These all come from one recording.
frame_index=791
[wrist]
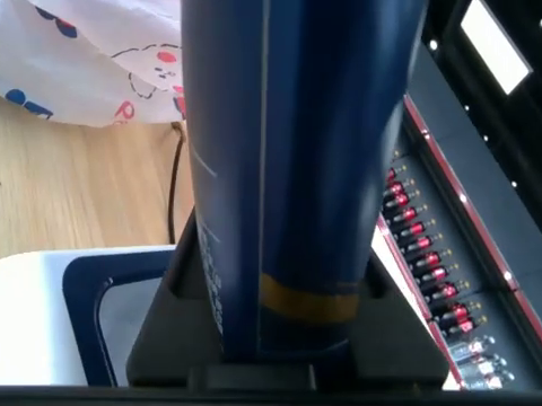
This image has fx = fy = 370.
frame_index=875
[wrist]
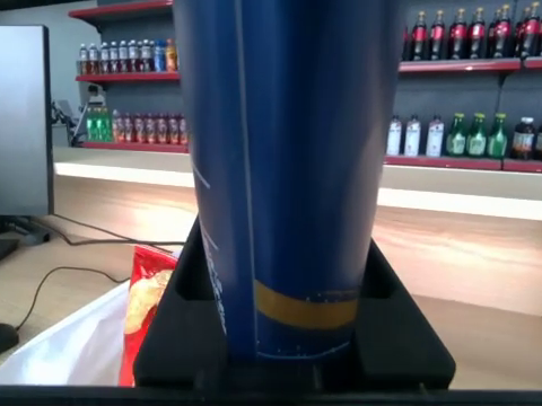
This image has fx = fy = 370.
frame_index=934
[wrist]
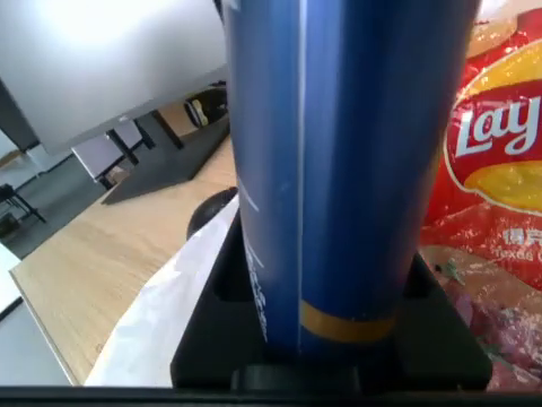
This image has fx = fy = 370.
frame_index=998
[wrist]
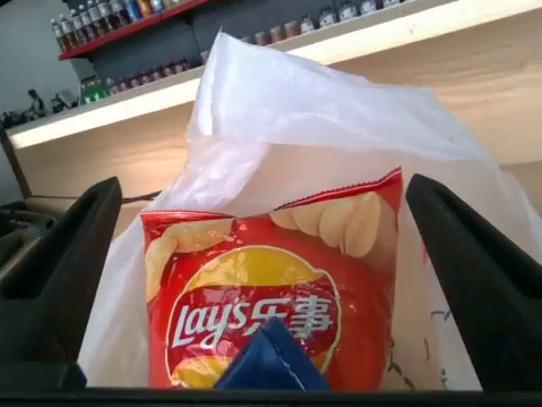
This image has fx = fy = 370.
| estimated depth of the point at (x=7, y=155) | 16.0 inches |
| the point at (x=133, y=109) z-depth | 15.1 inches |
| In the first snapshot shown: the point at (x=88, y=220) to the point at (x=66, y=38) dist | 3.9 inches |
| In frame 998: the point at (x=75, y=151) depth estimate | 20.0 inches |
